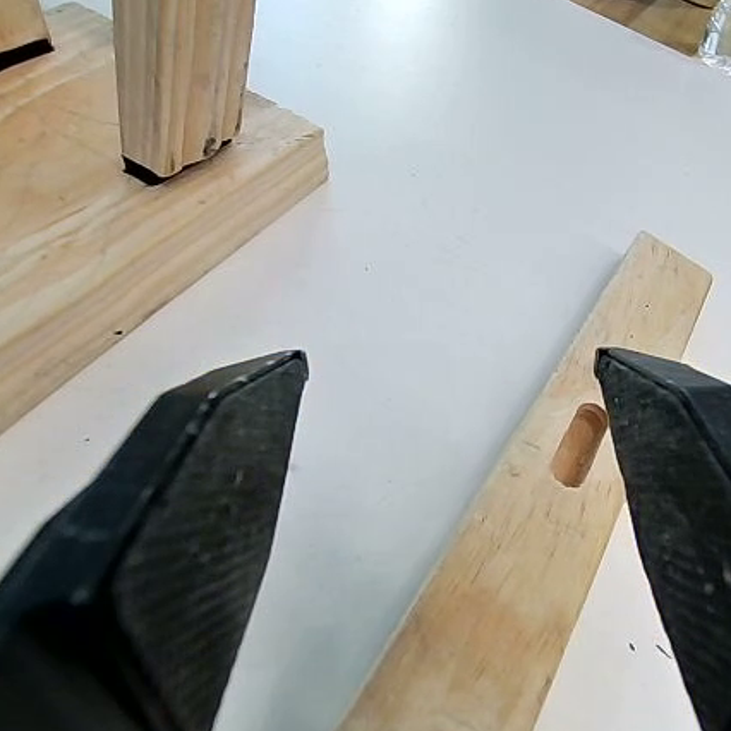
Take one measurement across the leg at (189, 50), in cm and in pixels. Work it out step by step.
True size: about 3.9 cm
Endpoints: (115, 50), (247, 50)
Size in pixels = 247 - 115 = 132 px
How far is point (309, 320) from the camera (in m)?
0.190
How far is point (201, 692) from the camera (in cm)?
6.6
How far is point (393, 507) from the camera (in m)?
0.154
